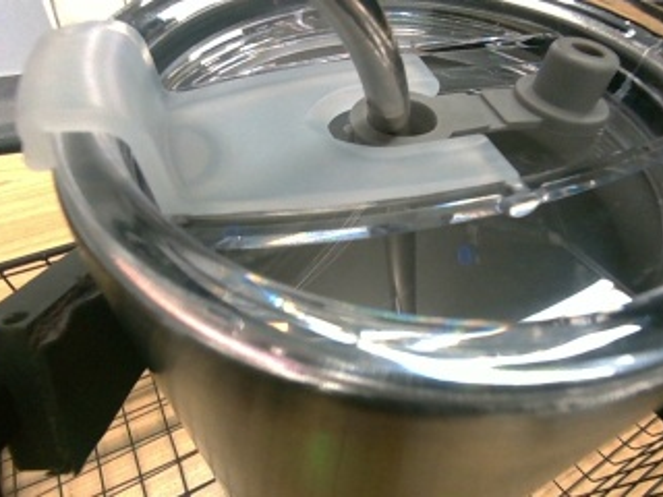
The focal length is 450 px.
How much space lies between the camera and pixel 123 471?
17.2cm

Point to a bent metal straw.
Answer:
(373, 63)

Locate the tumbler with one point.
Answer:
(342, 425)

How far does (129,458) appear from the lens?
0.175 meters

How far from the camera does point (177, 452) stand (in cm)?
17.8

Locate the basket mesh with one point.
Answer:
(146, 444)

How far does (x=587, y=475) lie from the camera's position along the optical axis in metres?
0.174

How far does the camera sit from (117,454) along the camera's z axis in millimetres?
176

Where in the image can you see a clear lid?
[425, 208]
